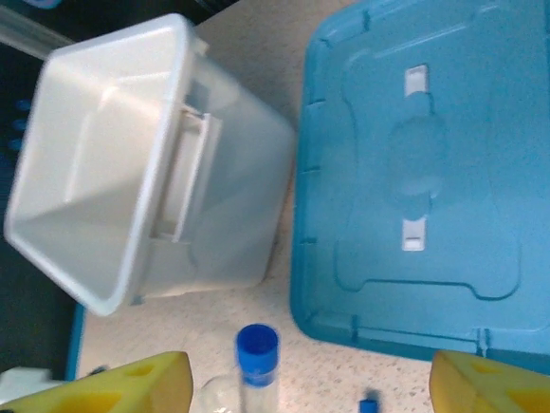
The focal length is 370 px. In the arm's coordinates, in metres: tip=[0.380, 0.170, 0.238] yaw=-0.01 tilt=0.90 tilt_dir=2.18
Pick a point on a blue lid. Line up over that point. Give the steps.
Blue lid: pixel (256, 339)
Going straight down, the gripper lands at: (491, 334)
Error right in the image ≈ -0.036 m
Error up in the image ≈ 0.006 m
Image right, in the arm's axes = (cos(yaw), sin(yaw)) = (cos(-0.01), sin(-0.01)) = (1.000, -0.010)
Image up, in the arm's axes = (-sin(yaw), cos(yaw)) = (0.010, 1.000)
Move = error right × image right + error up × image up = -0.036 × (1.000, -0.010) + 0.006 × (0.010, 1.000) = (-0.036, 0.006) m
Target = tip + move = (0.380, 0.170) + (-0.036, 0.006) = (0.344, 0.176) m
Length of the move = √((-0.036)² + 0.006²) = 0.036 m
Already lined up (within 0.02 m)? 0.036 ≥ 0.02, so no
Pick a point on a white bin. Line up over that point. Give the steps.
White bin: pixel (155, 170)
Going straight down, the gripper lands at: (491, 334)
Error right in the image ≈ -0.173 m
Error up in the image ≈ 0.116 m
Image right, in the arm's axes = (cos(yaw), sin(yaw)) = (cos(-0.01), sin(-0.01)) = (1.000, -0.010)
Image up, in the arm's axes = (-sin(yaw), cos(yaw)) = (0.010, 1.000)
Move = error right × image right + error up × image up = -0.173 × (1.000, -0.010) + 0.116 × (0.010, 1.000) = (-0.172, 0.118) m
Target = tip + move = (0.380, 0.170) + (-0.172, 0.118) = (0.208, 0.288) m
Length of the move = √((-0.172)² + 0.118²) = 0.209 m
Already lined up (within 0.02 m)? 0.209 ≥ 0.02, so no
